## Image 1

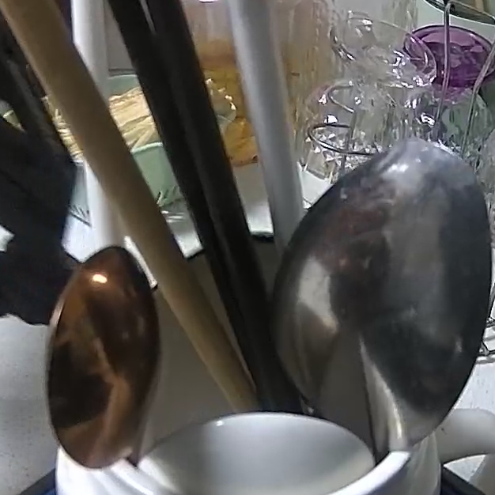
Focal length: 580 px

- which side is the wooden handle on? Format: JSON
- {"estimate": "left"}
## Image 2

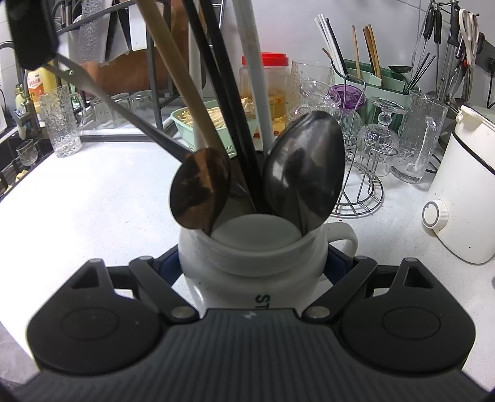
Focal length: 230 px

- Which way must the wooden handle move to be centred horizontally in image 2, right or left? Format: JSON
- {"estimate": "left"}
